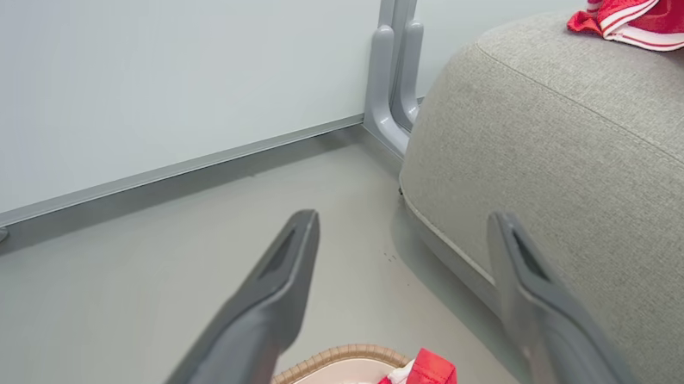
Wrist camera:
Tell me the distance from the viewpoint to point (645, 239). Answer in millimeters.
304 millimeters
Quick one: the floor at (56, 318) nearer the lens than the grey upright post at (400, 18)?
yes
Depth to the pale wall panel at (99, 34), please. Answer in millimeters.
494 millimeters
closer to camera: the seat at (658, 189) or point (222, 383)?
point (222, 383)
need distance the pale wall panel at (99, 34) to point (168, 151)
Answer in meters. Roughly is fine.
0.17 meters
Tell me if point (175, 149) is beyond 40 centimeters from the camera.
yes
